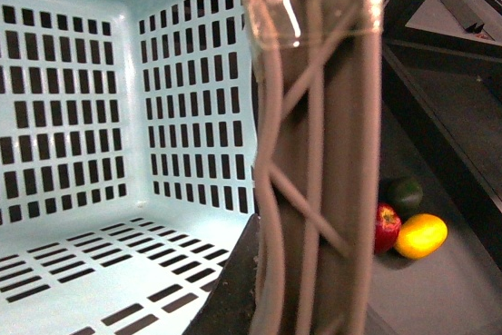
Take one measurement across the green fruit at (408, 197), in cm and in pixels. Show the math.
Actual size ≈ 6.1 cm
Edge pixels: (394, 181), (417, 207)
Size in pixels = √((417 - 394)² + (207 - 181)²) = 35 px
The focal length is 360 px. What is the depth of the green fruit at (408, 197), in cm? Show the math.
Distance from the camera = focal length × actual size / size in pixels = 360 × 6.1 / 35 = 62.7 cm
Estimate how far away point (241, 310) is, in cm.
6.8
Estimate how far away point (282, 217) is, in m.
0.066
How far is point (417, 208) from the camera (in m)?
0.675
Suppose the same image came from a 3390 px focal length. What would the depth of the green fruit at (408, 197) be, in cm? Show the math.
Distance from the camera = focal length × actual size / size in pixels = 3390 × 6.1 / 35 = 590.8 cm
